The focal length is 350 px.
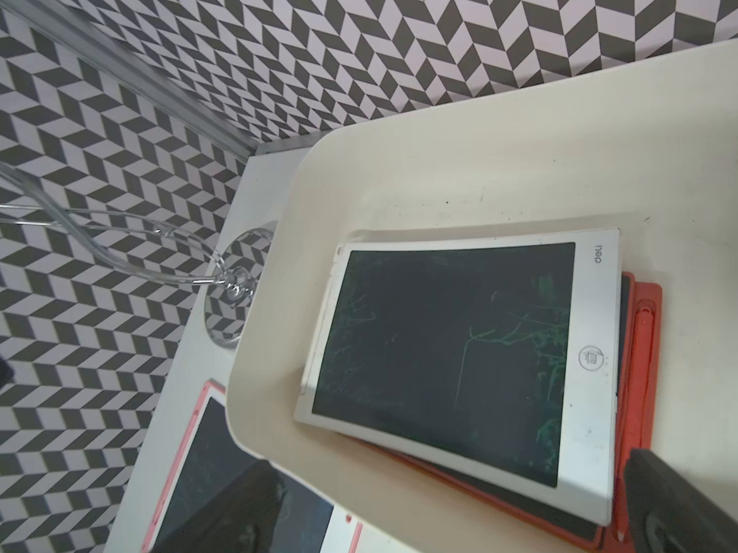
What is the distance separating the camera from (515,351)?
0.759ft

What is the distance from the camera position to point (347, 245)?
0.36 meters

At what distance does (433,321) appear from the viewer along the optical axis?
27.9 centimetres

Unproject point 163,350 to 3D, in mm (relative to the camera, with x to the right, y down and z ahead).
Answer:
(-330, 113, 620)

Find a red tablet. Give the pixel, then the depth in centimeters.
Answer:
[649, 332], 19.0 centimeters

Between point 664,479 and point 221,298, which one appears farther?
point 221,298

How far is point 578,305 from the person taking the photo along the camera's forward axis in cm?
21.2

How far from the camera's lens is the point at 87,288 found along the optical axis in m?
0.55

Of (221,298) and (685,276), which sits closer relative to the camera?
(685,276)

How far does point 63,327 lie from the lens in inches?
21.23

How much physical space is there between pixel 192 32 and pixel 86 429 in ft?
1.73

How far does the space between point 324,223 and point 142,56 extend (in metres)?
0.37

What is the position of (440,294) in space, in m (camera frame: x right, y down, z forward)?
(0.062, 0.014, 0.282)

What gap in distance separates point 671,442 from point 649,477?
15.2 cm

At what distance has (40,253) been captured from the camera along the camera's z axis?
0.51 m

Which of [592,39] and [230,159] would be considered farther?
[230,159]

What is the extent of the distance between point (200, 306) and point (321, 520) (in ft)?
1.29

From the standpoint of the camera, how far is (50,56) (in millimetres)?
497
